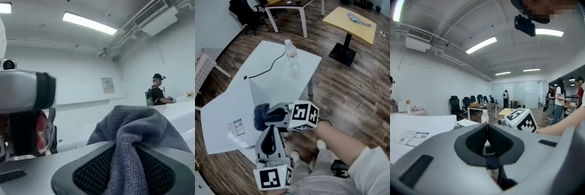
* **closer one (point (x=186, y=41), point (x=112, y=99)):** point (x=186, y=41)
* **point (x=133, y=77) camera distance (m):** 3.43
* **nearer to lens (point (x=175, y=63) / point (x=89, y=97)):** point (x=175, y=63)
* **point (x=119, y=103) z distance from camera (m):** 3.71
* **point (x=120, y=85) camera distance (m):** 3.86
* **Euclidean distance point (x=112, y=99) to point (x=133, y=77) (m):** 1.08
